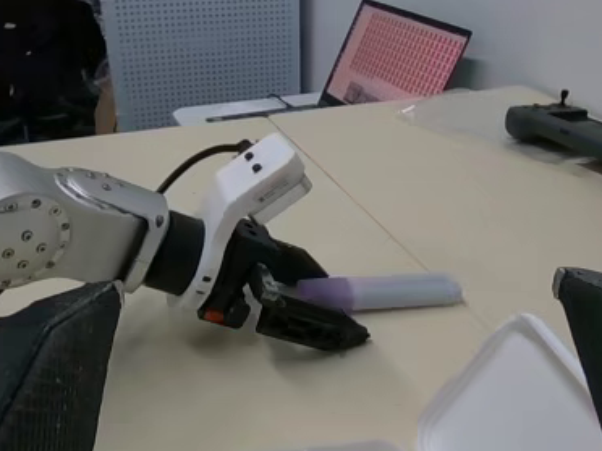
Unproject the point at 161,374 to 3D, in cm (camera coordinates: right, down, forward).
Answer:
(-8.3, 8.8, 37.4)

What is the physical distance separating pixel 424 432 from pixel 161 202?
185mm

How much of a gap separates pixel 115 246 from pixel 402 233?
10.88 inches

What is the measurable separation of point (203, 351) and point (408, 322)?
13.7cm

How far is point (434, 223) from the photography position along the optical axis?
0.560 meters

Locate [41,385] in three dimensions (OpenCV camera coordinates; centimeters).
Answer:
(-2.9, 1.8, 7.0)

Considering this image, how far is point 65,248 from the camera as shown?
12.55 inches

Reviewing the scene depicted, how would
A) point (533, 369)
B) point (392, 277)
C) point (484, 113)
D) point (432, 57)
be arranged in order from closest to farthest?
1. point (533, 369)
2. point (392, 277)
3. point (484, 113)
4. point (432, 57)

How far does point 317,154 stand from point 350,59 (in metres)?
0.659

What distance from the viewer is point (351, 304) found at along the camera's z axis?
42.9cm

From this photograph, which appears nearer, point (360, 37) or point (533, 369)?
point (533, 369)

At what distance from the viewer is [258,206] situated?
0.351m

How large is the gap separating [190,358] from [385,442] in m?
0.132

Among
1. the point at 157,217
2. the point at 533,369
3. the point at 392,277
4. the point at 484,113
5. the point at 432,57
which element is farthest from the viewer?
the point at 432,57

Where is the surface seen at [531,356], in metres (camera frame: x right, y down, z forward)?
(0.098, 0.056, 0.274)

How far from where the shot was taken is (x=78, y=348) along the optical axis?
0.082 m

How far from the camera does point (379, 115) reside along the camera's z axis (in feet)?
2.724

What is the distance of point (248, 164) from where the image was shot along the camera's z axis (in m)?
0.355

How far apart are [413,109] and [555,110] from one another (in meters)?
0.177

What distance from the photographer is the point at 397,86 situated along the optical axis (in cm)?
116.1

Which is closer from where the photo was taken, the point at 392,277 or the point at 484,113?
the point at 392,277

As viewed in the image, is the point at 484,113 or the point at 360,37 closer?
the point at 484,113

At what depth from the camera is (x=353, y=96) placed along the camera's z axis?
4.193 ft
